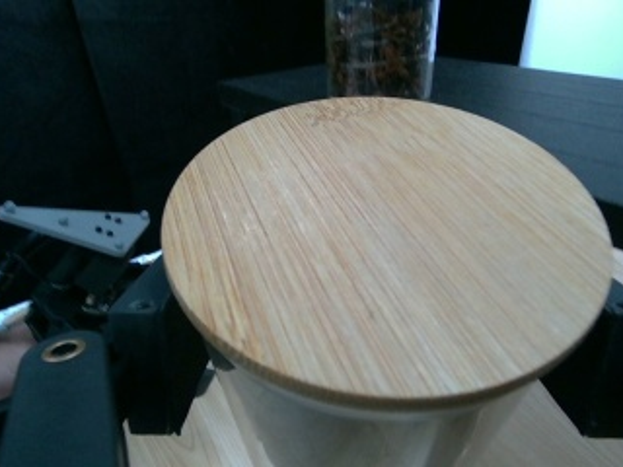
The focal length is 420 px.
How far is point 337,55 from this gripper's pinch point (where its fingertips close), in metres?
0.166

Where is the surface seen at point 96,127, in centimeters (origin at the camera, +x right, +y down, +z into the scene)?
(-54.4, -26.9, 108.3)

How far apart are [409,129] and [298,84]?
228mm

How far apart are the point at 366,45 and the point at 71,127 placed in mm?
1040

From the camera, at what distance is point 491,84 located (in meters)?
0.279

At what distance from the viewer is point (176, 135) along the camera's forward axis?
1.216 meters

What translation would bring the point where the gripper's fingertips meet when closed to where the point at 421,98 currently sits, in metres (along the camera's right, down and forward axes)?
(0.053, -0.086, 0.136)

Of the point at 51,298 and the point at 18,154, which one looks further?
the point at 18,154

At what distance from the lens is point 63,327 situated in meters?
0.272

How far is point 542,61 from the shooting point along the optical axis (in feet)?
5.295

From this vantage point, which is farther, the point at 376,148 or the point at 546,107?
the point at 546,107

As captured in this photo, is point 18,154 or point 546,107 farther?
point 18,154

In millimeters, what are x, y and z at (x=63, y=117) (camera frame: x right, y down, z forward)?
(-595, -278, 1028)

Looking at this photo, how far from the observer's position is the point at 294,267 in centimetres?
6.5

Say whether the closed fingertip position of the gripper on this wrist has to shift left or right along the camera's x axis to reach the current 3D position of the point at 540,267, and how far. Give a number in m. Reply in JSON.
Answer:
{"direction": "right", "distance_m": 0.023}

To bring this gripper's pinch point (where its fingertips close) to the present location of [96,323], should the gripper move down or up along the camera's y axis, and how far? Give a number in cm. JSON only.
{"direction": "down", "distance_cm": 5.4}

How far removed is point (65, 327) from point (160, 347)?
242 mm

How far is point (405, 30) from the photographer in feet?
0.737

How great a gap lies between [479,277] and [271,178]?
42 millimetres

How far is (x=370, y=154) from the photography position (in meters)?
0.087

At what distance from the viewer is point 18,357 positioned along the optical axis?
0.296m

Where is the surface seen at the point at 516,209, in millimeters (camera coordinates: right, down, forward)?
(36, -4, 73)

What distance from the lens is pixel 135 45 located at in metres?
1.063

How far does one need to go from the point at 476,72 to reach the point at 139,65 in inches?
39.51

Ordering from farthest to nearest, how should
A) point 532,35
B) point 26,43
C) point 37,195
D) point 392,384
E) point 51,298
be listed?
point 532,35, point 37,195, point 26,43, point 51,298, point 392,384

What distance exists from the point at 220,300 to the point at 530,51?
1.939 m

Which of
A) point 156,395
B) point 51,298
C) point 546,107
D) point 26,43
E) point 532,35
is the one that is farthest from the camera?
point 532,35
